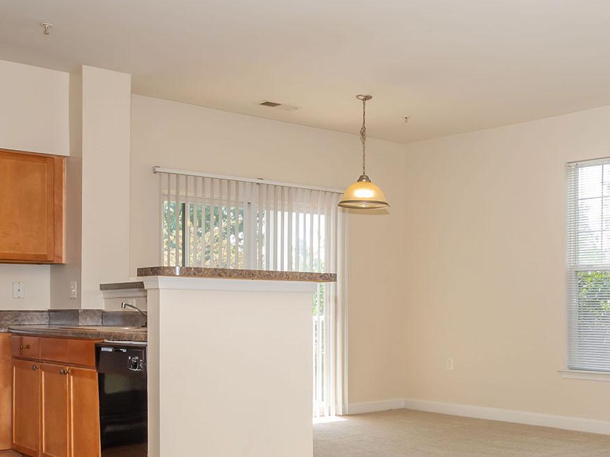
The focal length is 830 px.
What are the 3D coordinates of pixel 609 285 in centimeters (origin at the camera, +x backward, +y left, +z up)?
(-692, -267, -48)

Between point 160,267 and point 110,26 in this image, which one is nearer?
point 160,267

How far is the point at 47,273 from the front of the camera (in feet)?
23.2

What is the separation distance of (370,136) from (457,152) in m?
0.94

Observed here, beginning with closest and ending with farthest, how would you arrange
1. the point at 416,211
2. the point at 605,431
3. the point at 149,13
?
the point at 149,13
the point at 605,431
the point at 416,211

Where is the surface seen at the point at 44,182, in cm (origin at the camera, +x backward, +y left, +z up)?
(-683, 187, 31)

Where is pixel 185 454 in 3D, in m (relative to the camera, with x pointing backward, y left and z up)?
(-4.28, 0.58, -1.15)

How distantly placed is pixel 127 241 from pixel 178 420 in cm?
277

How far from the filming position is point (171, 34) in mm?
5881

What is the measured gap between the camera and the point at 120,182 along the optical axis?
6.87 metres

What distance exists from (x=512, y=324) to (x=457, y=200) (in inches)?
58.8

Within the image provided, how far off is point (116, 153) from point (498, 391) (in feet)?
13.2

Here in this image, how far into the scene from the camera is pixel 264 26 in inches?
221

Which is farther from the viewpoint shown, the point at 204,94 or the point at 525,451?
the point at 204,94

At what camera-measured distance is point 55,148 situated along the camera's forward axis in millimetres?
6944

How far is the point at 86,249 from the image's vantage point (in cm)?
665

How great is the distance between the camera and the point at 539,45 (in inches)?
219

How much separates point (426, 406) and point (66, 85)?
14.9 ft

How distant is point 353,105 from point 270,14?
2263 mm

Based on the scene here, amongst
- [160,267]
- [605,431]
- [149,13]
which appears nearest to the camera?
[160,267]

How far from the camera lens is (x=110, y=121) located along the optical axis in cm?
688

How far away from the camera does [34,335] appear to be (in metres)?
5.91

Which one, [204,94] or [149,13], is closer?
[149,13]
